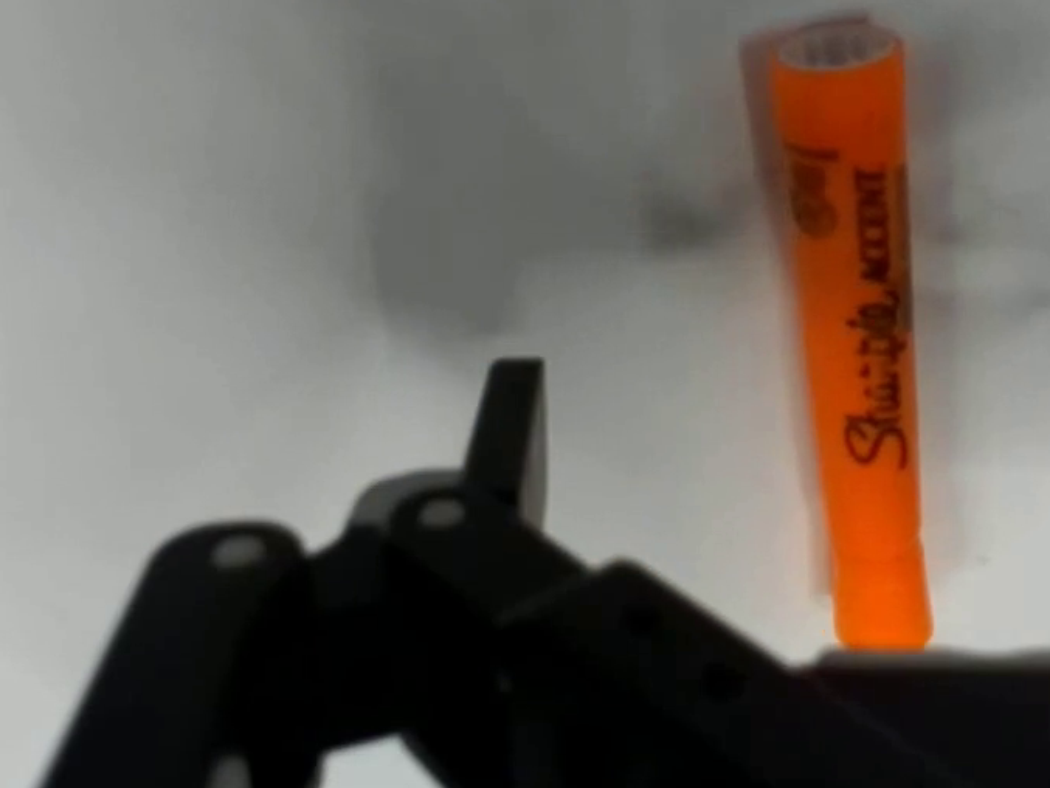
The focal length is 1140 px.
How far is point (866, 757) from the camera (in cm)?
7.5
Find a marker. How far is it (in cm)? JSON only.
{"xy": [836, 62], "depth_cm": 14.9}
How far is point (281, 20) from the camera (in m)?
0.15
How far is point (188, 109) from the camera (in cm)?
15.9
